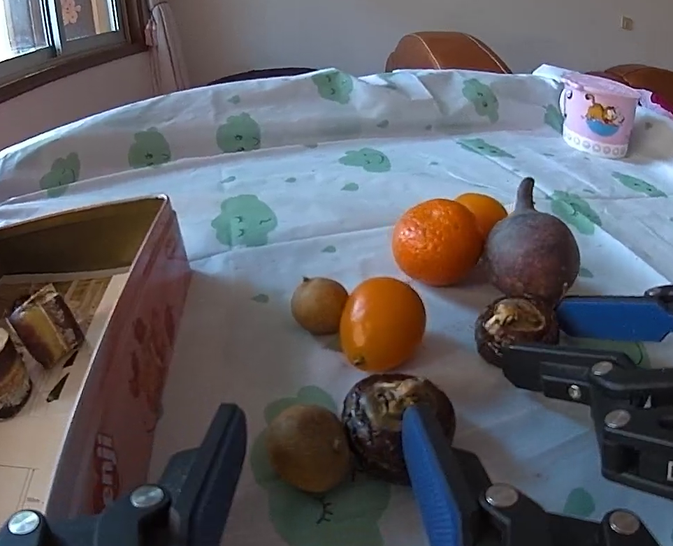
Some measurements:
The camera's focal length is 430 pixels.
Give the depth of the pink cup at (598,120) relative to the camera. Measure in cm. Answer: Depth: 39.4cm.
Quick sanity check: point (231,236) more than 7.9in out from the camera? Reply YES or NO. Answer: YES
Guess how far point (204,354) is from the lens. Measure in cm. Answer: I'd estimate 18.0cm.
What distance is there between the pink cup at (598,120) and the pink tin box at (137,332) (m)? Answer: Best guess: 0.487m.
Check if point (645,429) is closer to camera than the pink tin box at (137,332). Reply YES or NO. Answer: YES
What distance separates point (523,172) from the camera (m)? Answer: Somewhere near 0.343m.
